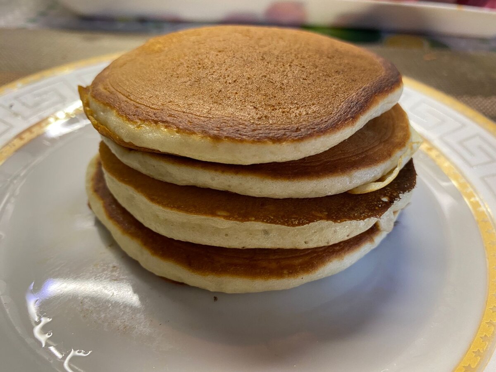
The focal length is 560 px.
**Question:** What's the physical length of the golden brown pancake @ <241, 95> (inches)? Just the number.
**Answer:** 4.6

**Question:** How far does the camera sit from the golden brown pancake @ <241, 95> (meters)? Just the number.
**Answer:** 0.202

